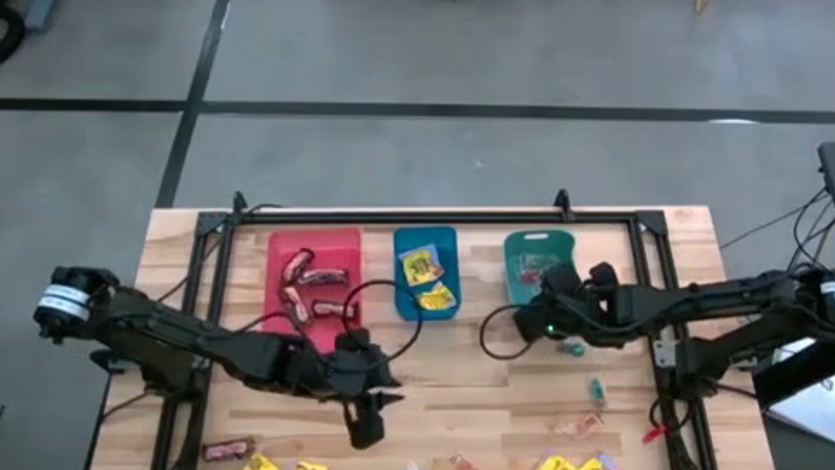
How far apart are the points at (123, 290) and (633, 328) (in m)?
0.663
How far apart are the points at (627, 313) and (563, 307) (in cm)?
8.6
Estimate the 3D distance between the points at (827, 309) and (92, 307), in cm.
92.6
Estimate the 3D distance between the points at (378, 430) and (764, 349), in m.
0.569
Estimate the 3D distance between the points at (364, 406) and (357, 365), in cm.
12.4
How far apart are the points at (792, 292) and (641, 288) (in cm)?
17.5
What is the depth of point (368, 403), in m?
0.841
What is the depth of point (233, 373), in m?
0.739
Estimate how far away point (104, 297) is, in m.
0.725
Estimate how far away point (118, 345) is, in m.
0.778
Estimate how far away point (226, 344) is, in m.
0.725
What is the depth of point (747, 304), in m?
0.688
